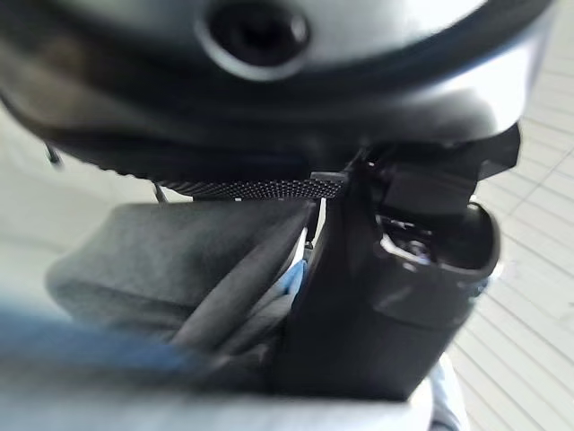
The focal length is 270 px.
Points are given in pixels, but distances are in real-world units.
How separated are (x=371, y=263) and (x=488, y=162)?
0.142ft

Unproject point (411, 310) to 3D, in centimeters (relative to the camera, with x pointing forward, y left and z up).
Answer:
(6.5, -2.7, -2.0)

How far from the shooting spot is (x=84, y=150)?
0.06 meters

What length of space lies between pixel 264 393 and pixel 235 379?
0.033ft

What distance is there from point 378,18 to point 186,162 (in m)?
0.05

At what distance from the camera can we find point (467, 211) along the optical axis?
72mm

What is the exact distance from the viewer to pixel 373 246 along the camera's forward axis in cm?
6.1

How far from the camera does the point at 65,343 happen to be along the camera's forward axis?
7.5 cm

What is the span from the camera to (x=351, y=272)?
6.9cm

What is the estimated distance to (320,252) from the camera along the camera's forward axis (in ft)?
0.25

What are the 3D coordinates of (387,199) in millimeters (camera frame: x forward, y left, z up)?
(67, -22, 6)

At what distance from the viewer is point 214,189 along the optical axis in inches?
3.27

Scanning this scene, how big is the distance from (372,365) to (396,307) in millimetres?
23

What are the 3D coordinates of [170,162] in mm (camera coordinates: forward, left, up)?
(65, 31, 15)

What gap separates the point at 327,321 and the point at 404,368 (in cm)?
2.5

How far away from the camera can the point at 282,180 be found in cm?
7.6

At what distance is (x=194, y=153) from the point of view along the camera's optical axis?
63 millimetres
